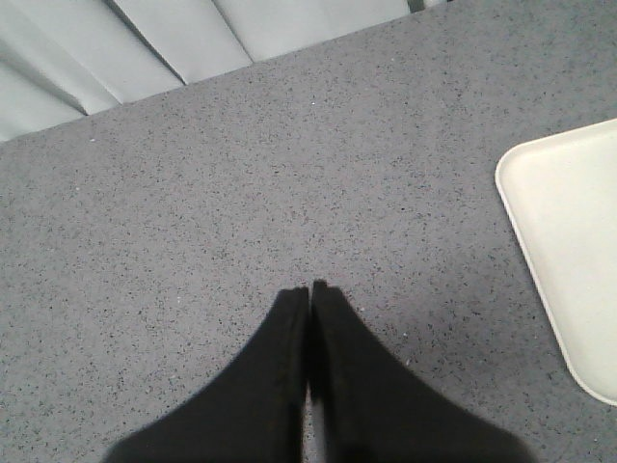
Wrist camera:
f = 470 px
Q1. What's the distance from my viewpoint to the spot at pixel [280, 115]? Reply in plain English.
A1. The camera sees the spot at pixel [280, 115] at a depth of 530 millimeters.

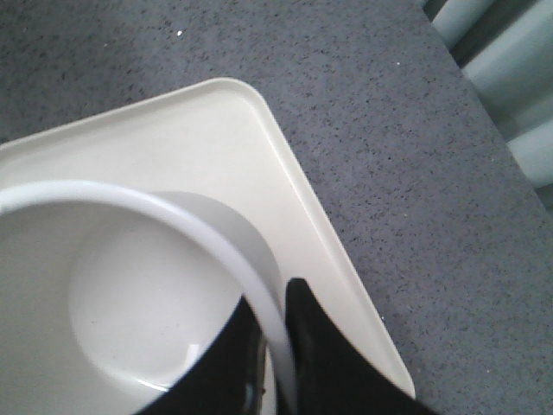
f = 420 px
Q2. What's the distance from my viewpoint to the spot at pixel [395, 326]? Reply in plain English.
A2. The camera sees the spot at pixel [395, 326] at a depth of 336 millimeters.

